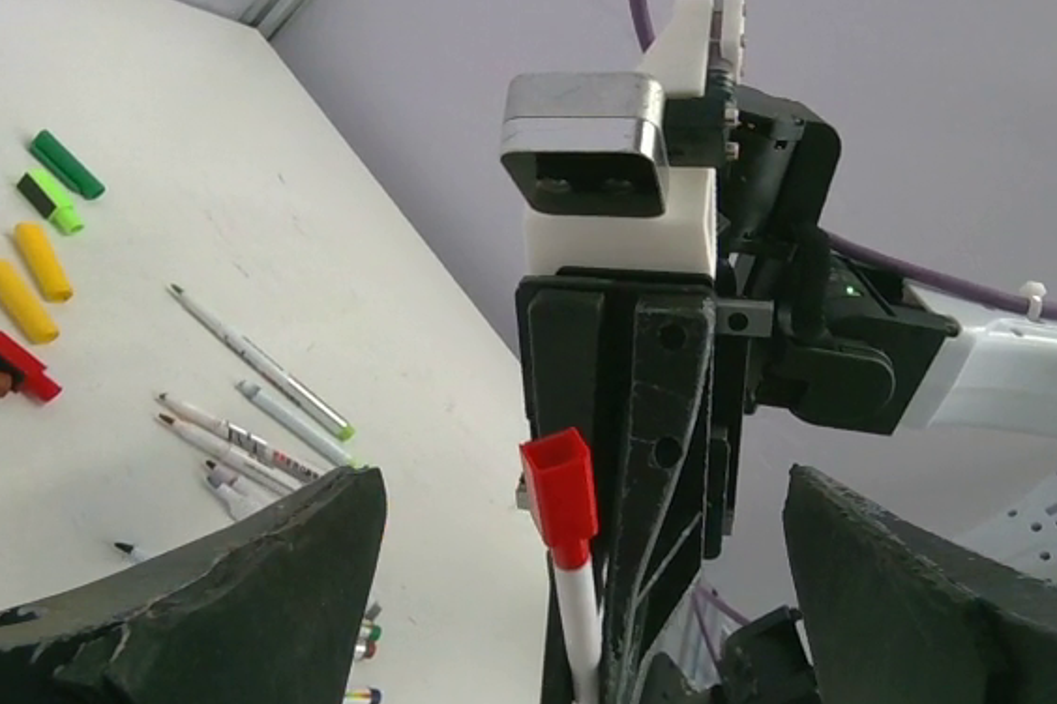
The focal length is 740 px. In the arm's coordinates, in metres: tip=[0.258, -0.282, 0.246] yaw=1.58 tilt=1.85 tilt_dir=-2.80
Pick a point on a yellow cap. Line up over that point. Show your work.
Yellow cap: at (30, 240)
Where the gripper would land: below the image
Offset right in the image ≈ -0.182 m
Offset up in the image ≈ 0.220 m
Image right, in the arm's axes = (cos(yaw), sin(yaw)) = (cos(1.58), sin(1.58)) = (-0.009, 1.000)
Image up, in the arm's axes = (-sin(yaw), cos(yaw)) = (-1.000, -0.009)
Move = offset right × image right + offset up × image up = -0.182 × (-0.009, 1.000) + 0.220 × (-1.000, -0.009) = (-0.218, -0.184) m
Target = tip + move = (0.258, -0.282) + (-0.218, -0.184) = (0.040, -0.466) m
Length of the move = √((-0.218)² + (-0.184)²) = 0.285 m
Lined up before the move (within 0.02 m)? 0.285 ≥ 0.02, so no
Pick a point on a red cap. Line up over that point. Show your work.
Red cap: at (555, 461)
Where the gripper would land: below the image
Offset right in the image ≈ -0.003 m
Offset up in the image ≈ 0.010 m
Image right, in the arm's axes = (cos(yaw), sin(yaw)) = (cos(1.58), sin(1.58)) = (-0.009, 1.000)
Image up, in the arm's axes = (-sin(yaw), cos(yaw)) = (-1.000, -0.009)
Move = offset right × image right + offset up × image up = -0.003 × (-0.009, 1.000) + 0.010 × (-1.000, -0.009) = (-0.010, -0.003) m
Target = tip + move = (0.258, -0.282) + (-0.010, -0.003) = (0.248, -0.285) m
Length of the move = √((-0.010)² + (-0.003)²) = 0.010 m
Lined up before the move (within 0.02 m)? 0.010 < 0.02, so yes
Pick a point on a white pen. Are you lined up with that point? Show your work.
White pen: at (227, 431)
Where the gripper would land: below the image
Offset right in the image ≈ -0.053 m
Offset up in the image ≈ 0.208 m
Image right, in the arm's axes = (cos(yaw), sin(yaw)) = (cos(1.58), sin(1.58)) = (-0.009, 1.000)
Image up, in the arm's axes = (-sin(yaw), cos(yaw)) = (-1.000, -0.009)
Move = offset right × image right + offset up × image up = -0.053 × (-0.009, 1.000) + 0.208 × (-1.000, -0.009) = (-0.208, -0.055) m
Target = tip + move = (0.258, -0.282) + (-0.208, -0.055) = (0.050, -0.337) m
Length of the move = √((-0.208)² + (-0.055)²) = 0.215 m
Lined up (within 0.02 m)? 0.215 ≥ 0.02, so no
